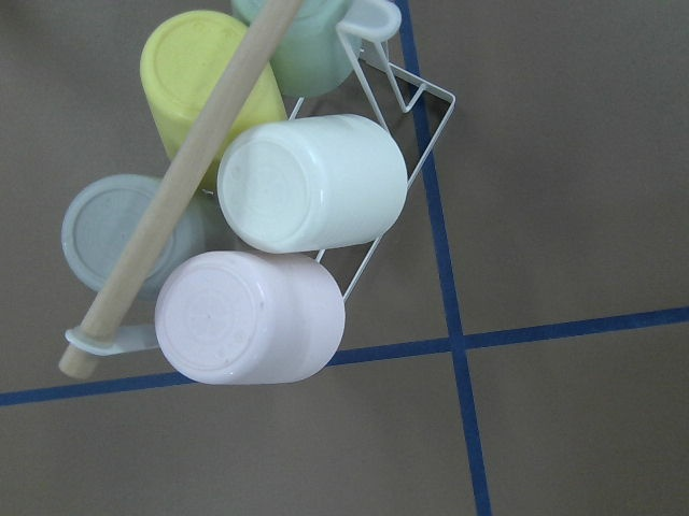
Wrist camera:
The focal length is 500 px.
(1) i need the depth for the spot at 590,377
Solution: ~0.339 m.
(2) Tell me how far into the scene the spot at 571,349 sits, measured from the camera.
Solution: ~0.342 m.
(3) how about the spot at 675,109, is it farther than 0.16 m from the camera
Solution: Yep.
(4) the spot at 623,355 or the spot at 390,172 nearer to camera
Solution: The spot at 390,172.
